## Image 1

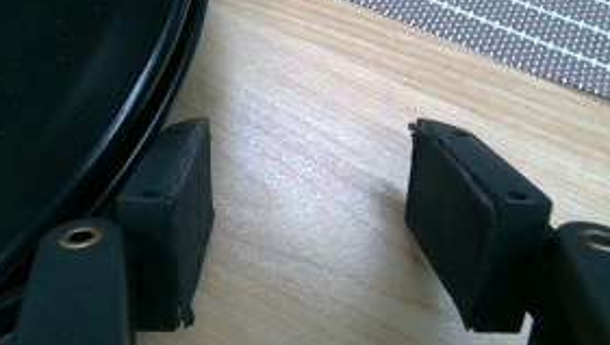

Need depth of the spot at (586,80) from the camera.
13.2 centimetres
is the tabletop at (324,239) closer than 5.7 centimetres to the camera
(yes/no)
no
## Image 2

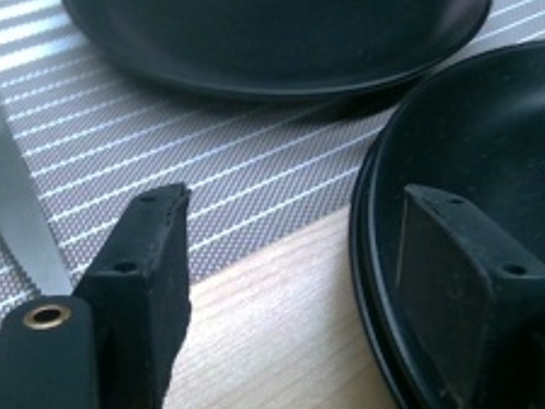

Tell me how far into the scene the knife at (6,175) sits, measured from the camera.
19.3 centimetres
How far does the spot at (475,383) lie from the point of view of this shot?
7.7 centimetres
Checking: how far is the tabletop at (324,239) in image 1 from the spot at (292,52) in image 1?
5.4 centimetres
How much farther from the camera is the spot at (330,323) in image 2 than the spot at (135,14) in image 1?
7.3 centimetres
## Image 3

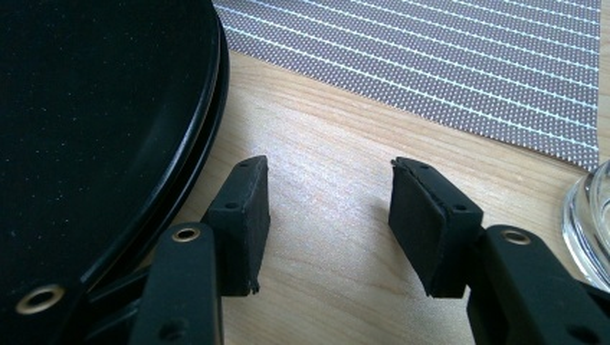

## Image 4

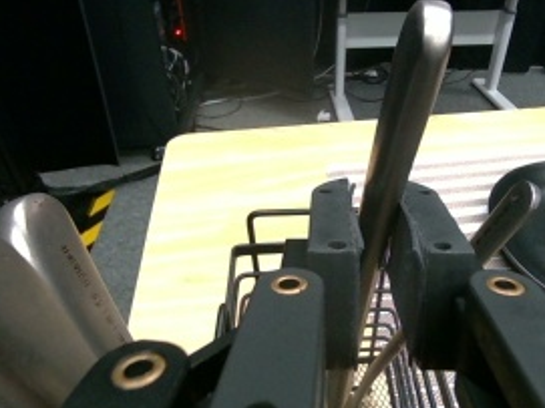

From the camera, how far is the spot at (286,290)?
7.1 centimetres
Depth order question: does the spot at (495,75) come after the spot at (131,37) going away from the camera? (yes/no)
yes
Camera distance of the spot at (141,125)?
151.8 centimetres
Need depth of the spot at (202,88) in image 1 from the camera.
12.5 centimetres
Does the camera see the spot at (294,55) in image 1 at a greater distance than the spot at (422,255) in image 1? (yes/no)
yes
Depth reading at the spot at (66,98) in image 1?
9.3 centimetres
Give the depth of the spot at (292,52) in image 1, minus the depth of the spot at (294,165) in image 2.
-7.8 centimetres
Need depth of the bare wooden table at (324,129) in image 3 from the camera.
12.8 centimetres
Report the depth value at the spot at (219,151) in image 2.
21.3 centimetres
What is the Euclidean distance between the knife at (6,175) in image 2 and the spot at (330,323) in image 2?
13.1 centimetres
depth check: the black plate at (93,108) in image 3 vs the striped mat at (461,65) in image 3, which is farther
the striped mat
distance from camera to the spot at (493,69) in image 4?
184.7 centimetres
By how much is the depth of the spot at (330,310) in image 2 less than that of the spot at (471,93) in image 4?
176.6 centimetres
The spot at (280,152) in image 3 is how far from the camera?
12.3 centimetres
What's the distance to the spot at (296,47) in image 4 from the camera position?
162.5 centimetres
